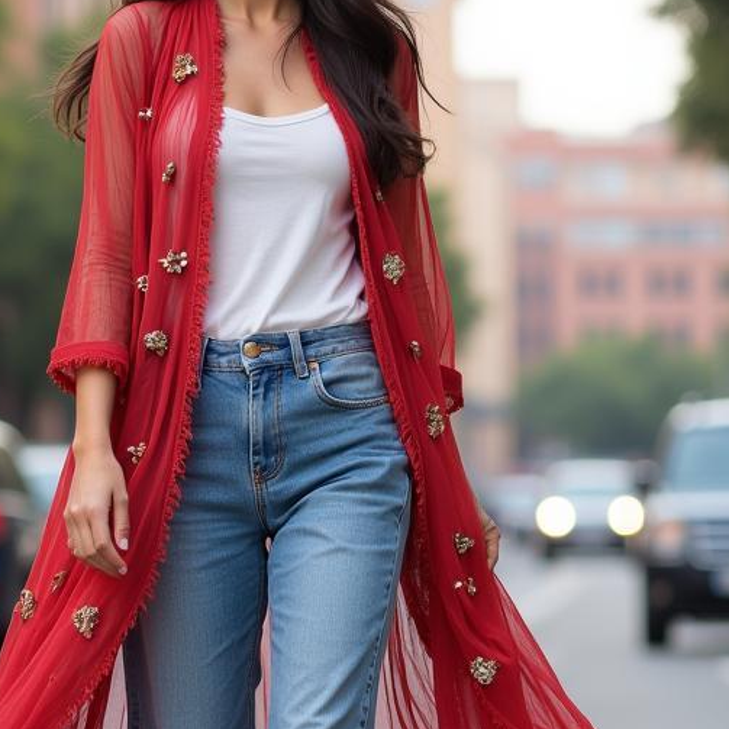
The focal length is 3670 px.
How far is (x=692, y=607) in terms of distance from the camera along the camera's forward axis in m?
26.6

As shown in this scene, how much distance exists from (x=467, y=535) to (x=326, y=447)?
0.97ft

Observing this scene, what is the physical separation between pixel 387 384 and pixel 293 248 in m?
0.24

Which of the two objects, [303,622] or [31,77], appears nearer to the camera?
[303,622]

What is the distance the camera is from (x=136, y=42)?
5499 millimetres

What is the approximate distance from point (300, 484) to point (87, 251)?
0.47m

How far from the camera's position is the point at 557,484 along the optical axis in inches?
2620

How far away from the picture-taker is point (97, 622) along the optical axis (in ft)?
17.5

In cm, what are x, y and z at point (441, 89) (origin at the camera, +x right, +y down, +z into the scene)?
(13, -46, 620)

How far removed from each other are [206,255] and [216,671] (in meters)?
0.61

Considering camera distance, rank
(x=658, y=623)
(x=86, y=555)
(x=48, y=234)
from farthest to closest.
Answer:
(x=48, y=234)
(x=658, y=623)
(x=86, y=555)

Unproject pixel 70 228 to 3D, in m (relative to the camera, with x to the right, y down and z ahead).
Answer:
(-5.25, -2.43, 65.51)

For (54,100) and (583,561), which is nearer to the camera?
(54,100)

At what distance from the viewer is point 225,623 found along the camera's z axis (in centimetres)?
536

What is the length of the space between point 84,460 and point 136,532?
0.43 feet

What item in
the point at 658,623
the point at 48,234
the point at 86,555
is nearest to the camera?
the point at 86,555

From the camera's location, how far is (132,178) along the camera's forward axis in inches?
214

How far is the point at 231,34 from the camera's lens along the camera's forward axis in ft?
18.2

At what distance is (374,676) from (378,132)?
801 mm

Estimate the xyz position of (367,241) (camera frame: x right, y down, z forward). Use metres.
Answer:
(0.00, -0.18, 5.39)

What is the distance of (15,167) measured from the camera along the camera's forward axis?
52581 mm

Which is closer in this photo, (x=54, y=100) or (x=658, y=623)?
(x=54, y=100)

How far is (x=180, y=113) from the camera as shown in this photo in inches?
213
